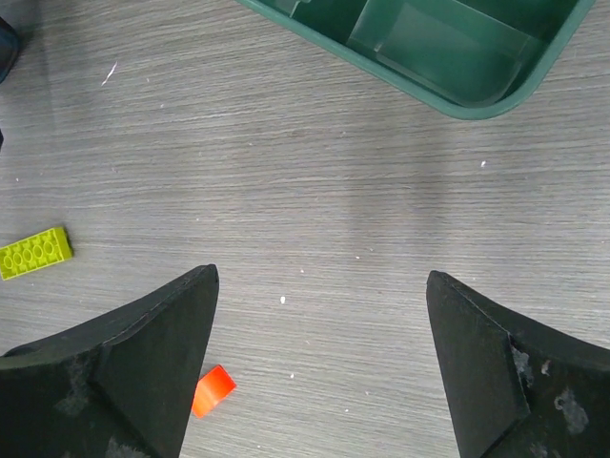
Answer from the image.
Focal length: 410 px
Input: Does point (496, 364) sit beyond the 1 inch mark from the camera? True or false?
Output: true
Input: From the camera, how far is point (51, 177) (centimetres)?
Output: 40.4
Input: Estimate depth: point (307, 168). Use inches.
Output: 11.7
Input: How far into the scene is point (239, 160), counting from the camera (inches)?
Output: 12.6
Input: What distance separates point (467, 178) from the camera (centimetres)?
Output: 25.5
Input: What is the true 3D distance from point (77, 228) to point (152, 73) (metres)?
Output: 0.166
